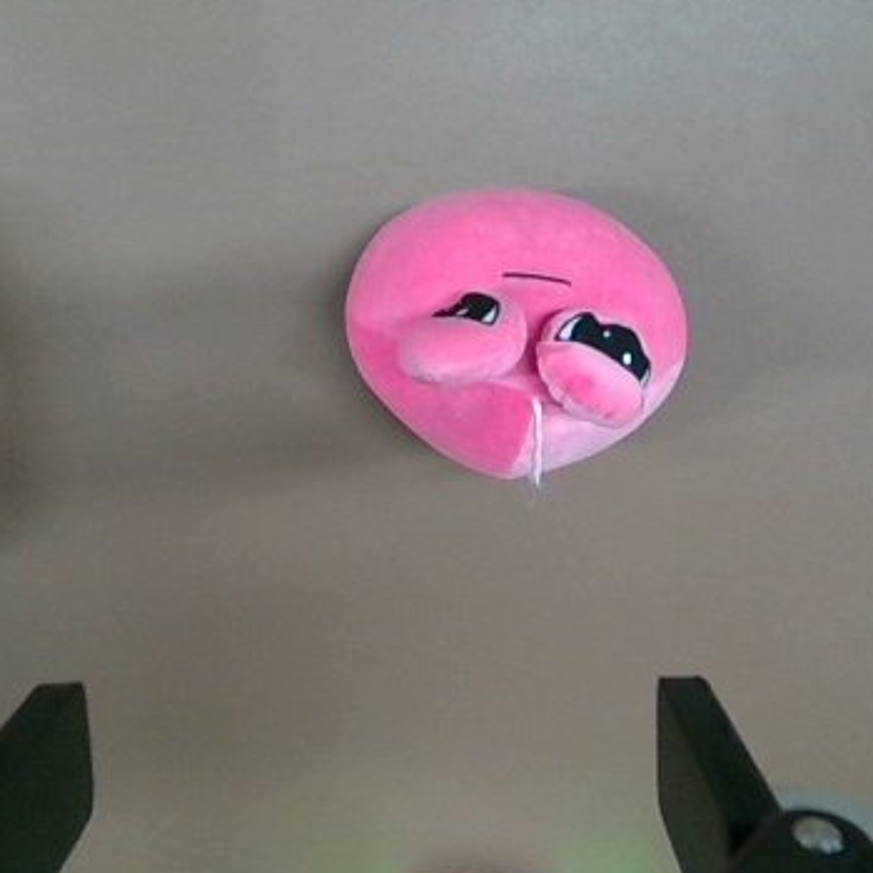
Prompt: How far off are the gripper fingertips from the toy at (517, 323)? Tell me briefly.
Response: Roughly 12 inches.

Prompt: Determine the lateral and vertical displacement of the end effector required to align it with the dark eye at (612, 340) in the gripper's frame. Tell me briefly.
Response: 4 inches to the right and 1 inch up.

Prompt: What is the forward (approach-axis) distance from the jaw tips to the dark eye at (612, 340)? Tell me briefly.
Response: Close to 11 inches.

